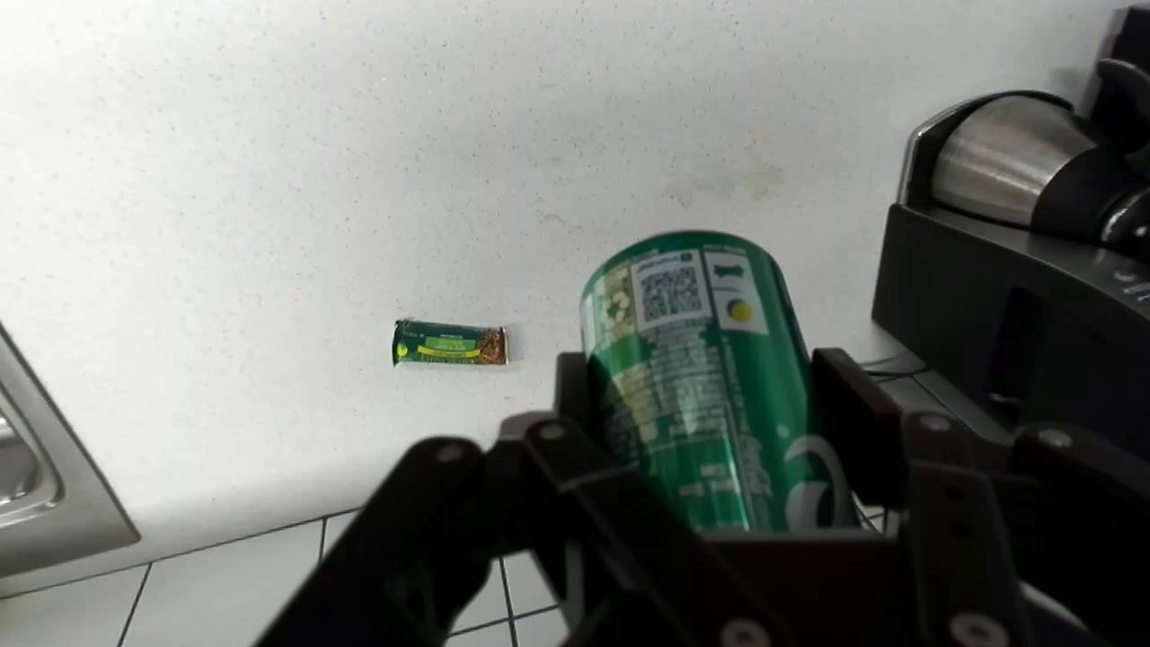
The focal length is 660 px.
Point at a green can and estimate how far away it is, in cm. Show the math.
Location: (693, 340)
Edges: (602, 427), (808, 363)
Span in pixels = sqrt((808 - 602)**2 + (427 - 363)**2) = 216 px
Real span ~ 5.0 cm
Depth = focal length * real span / span in pixels = 660 * 5.0 / 216 = 15.3 cm
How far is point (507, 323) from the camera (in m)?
0.732
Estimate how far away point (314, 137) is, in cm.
58.8
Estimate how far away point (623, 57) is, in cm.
61.7
